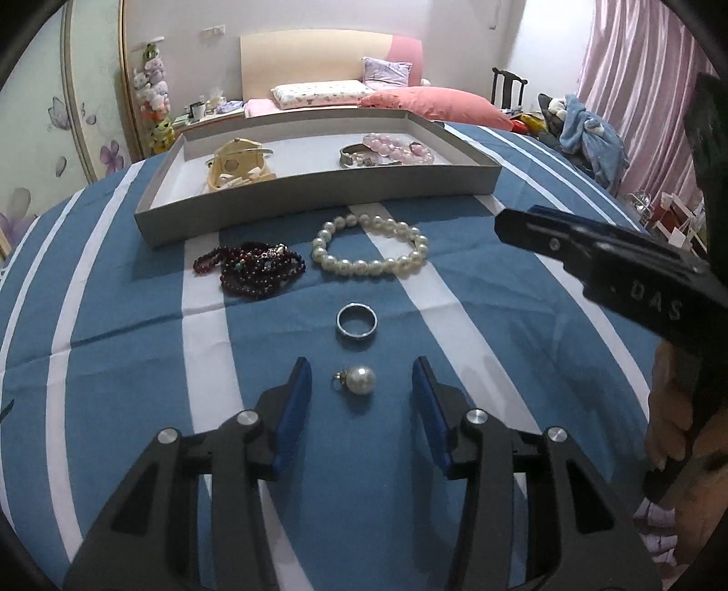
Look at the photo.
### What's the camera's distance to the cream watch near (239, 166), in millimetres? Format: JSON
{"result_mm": 231}

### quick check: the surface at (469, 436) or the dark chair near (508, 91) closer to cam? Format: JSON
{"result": "surface at (469, 436)"}

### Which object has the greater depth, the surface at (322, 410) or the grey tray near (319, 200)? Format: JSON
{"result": "grey tray near (319, 200)"}

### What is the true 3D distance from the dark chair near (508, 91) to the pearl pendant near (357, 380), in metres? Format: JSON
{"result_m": 2.901}

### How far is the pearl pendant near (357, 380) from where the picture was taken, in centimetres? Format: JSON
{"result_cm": 11.8}

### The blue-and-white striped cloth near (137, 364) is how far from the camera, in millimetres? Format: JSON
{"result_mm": 115}

